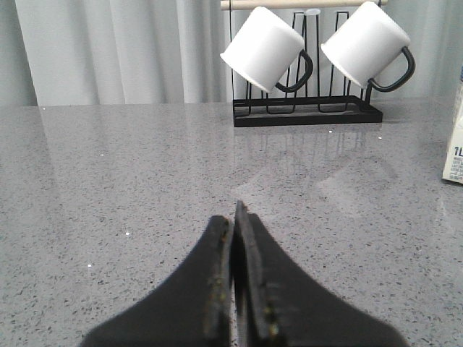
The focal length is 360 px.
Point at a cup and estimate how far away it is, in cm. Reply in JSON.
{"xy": [265, 45], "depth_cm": 47.6}
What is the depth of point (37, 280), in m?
0.24
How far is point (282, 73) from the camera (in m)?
0.51
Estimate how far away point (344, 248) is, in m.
0.27
